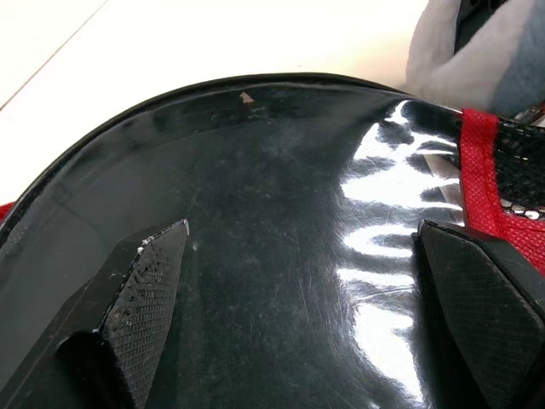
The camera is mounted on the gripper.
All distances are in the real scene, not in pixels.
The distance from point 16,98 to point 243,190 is 17.3 centimetres.
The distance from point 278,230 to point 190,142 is 5.8 centimetres.
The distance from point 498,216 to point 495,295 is 4.9 centimetres.
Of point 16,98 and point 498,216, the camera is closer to point 498,216.
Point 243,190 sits 12.2 centimetres from the camera.
